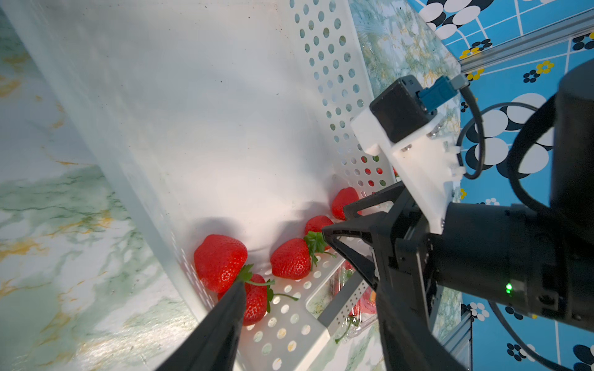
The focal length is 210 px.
the spot at [215, 109] distance to camera: 7.9 inches
est. distance the spot at [505, 41] to the spot at [312, 261]: 31.7 inches
the spot at [275, 155] vs the spot at [99, 100] farther: the spot at [275, 155]
camera proximity the spot at [312, 261] vs the spot at [505, 41]: the spot at [312, 261]
the spot at [242, 181] depth from viewpoint: 8.4 inches
depth reading for the spot at [150, 287]: 6.6 inches
